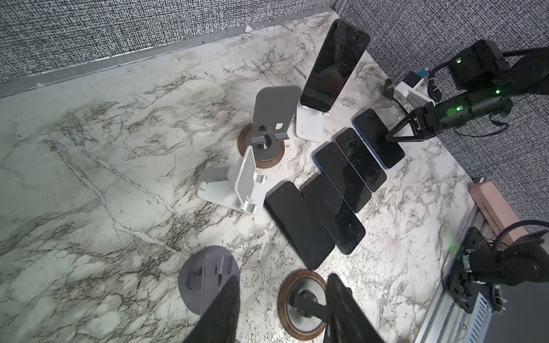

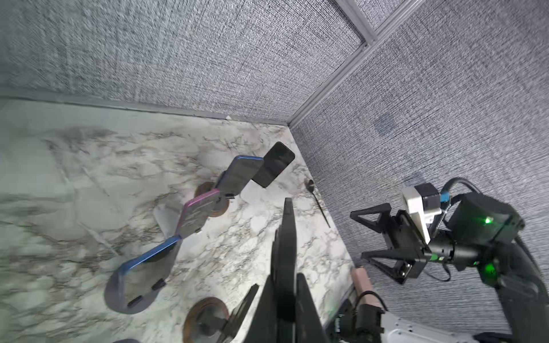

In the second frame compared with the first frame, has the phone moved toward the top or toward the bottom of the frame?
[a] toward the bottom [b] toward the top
a

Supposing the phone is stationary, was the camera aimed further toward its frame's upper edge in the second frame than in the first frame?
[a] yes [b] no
a

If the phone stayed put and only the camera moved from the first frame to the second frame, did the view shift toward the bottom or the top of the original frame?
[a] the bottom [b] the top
b

